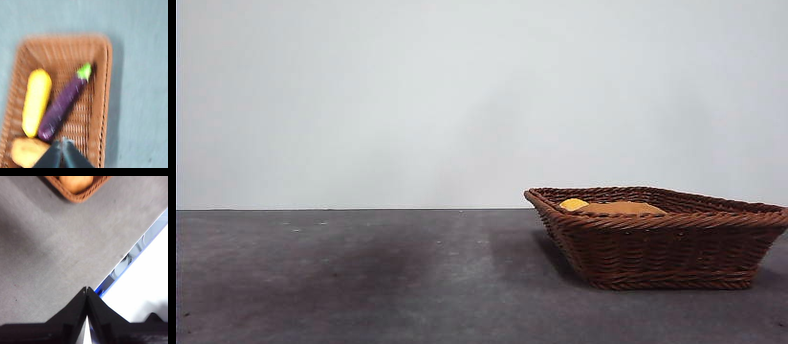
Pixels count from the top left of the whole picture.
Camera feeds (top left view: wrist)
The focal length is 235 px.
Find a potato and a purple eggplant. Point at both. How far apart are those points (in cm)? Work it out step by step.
Potato: at (26, 153), depth: about 41.3 cm
Purple eggplant: at (63, 104), depth: about 44.7 cm
Difference across the image: about 10.7 cm
Depth difference = 44.7 - 41.3 = 3.4 cm
Distance = sqrt(difference across the image^2 + depth difference^2) = sqrt(10.7^2 + 3.4^2) = 11.2 cm
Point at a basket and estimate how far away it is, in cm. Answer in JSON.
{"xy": [106, 91], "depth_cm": 42.3}
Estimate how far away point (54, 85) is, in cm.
50.6
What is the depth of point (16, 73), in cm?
47.0
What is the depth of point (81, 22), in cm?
54.9
